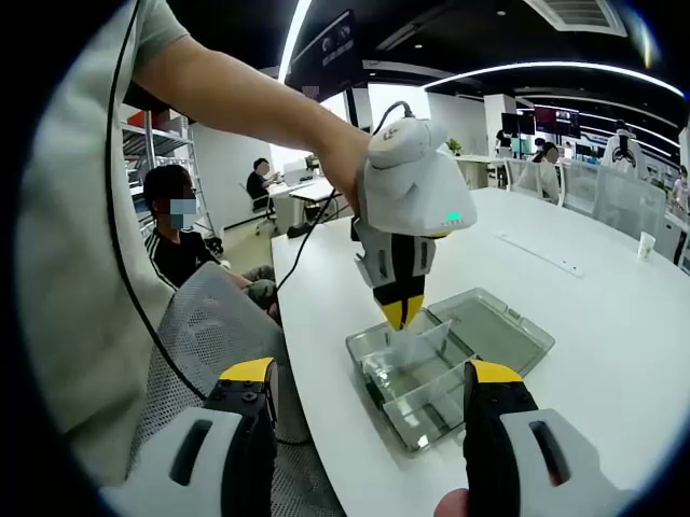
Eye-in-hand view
the spot at pixel column 259, row 405 z-depth: 2.6 in
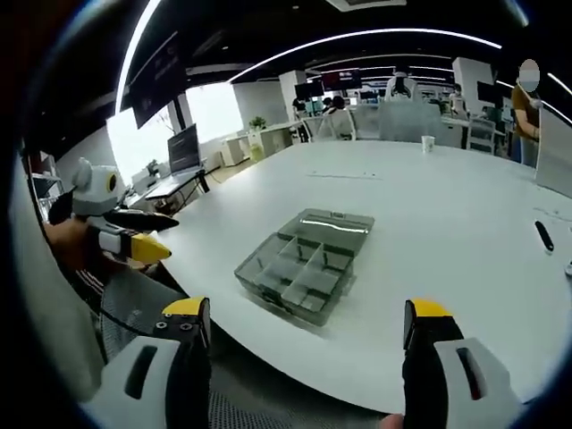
the spot at pixel column 308, row 115 z-depth: 156.2 in
